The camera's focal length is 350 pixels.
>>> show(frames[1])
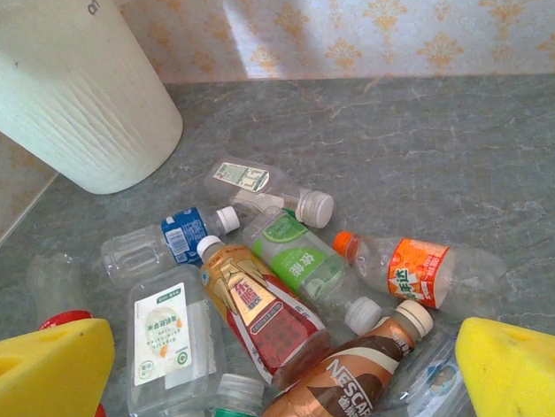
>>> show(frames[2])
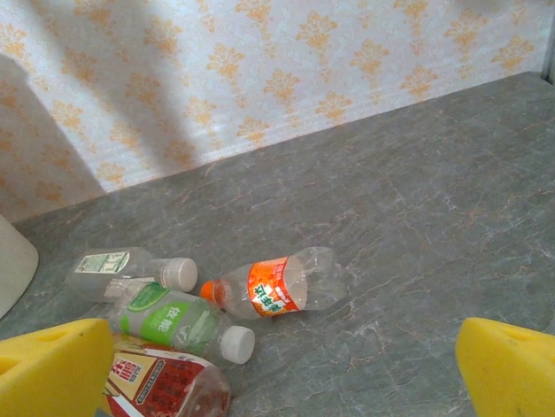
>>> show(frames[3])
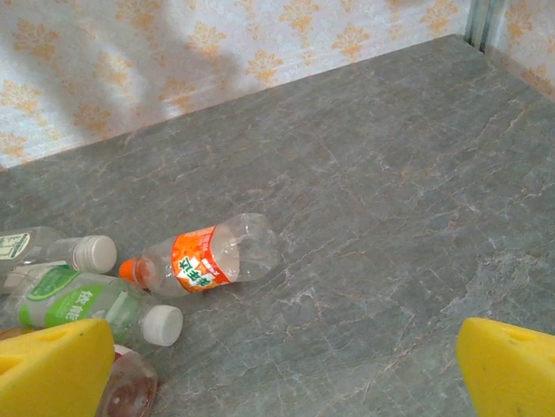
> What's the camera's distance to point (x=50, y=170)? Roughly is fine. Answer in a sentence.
That's 55 centimeters.
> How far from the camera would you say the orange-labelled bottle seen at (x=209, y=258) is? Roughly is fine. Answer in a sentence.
It's about 30 centimeters away.
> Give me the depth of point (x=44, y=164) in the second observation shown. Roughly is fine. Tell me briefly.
Roughly 64 centimeters.
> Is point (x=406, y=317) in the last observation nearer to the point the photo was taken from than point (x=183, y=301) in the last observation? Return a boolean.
True
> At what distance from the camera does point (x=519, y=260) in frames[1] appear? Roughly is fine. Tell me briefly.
Approximately 32 centimeters.
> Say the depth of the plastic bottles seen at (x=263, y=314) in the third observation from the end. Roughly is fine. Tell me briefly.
31 centimeters from the camera.
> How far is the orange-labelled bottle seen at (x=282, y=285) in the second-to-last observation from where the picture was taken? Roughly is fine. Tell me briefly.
About 33 centimeters.
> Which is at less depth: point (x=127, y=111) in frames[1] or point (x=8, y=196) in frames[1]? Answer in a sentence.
That would be point (x=127, y=111) in frames[1].
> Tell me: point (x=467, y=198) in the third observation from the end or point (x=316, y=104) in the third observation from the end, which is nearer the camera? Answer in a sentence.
Point (x=467, y=198) in the third observation from the end is nearer.
